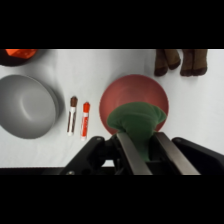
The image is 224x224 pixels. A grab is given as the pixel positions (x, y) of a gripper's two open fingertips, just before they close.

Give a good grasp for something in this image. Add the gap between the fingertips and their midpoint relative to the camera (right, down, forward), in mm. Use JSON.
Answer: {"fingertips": [[79, 120], [91, 122]], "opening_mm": 39, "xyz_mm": [-84, 26, 380]}

